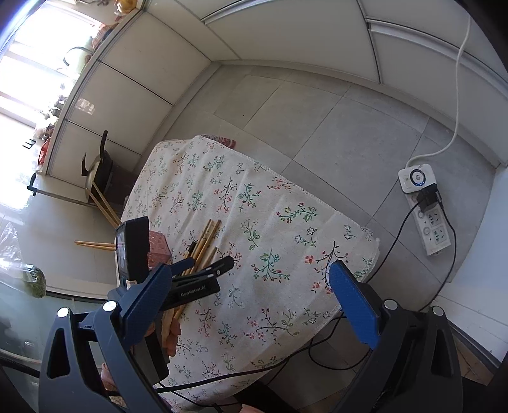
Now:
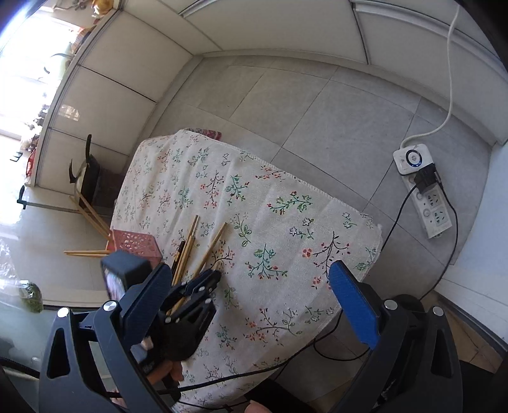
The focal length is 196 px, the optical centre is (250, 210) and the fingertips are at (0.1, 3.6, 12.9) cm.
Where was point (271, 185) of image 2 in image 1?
[281, 195]
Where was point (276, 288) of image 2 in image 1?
[278, 290]
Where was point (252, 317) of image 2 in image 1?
[254, 316]
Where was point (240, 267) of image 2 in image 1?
[246, 269]
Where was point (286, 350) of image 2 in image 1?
[283, 350]
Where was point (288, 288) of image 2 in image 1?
[290, 290]
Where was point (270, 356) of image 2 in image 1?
[267, 354]
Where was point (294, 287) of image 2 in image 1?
[295, 289]
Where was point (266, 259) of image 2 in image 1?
[271, 263]
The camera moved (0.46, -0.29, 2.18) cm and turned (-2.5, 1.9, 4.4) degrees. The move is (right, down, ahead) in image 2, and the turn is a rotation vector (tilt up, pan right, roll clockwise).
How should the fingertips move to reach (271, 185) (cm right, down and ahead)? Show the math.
Same point in image 1: (281, 195)
Lens distortion: small
With the camera's turn undone = (281, 195) rotated by (2.5, -1.9, -4.4) degrees = (273, 184)
Disparity in x = 273 - 271 = 2 px, too small to triangulate
Estimated depth ≈ 24.6 cm
Right of the camera = (x - centre x) * depth / focal length = (271 - 250) * 24.6 / 196 = 2.6 cm
Down from the camera = (y - centre y) * depth / focal length = (185 - 210) * 24.6 / 196 = -3.1 cm
Offset = (right, down, depth) - fingertips = (2.6, -3.1, 24.6) - (0.1, 3.6, 12.9) = (2.5, -6.7, 11.7) cm
Between the fingers? no
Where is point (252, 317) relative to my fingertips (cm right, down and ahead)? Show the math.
Same point in image 1: (254, 316)
Lens distortion: significant, but it mostly cancels in the depth
With the camera's turn undone = (254, 316) rotated by (2.5, -1.9, -4.4) degrees = (255, 305)
Disparity in y = 305 - 317 = -12 px
Pixels from centre = 305 - 210 = 95 px
Depth = (focal length * move down - pixels from centre * move ahead) / disparity = (196 * (-0.29) - 95 * 2.18) / (-12) = (-56.84 - 207.1) / (-12) = -263.94 / (-12) = 22.0 cm
Right of the camera ≈ 0.3 cm
Down from the camera ≈ 13.5 cm
Offset = (right, down, depth) - fingertips = (0.3, 13.5, 22.0) - (0.1, 3.6, 12.9) = (0.2, 9.9, 9.1) cm
Between the fingers? no
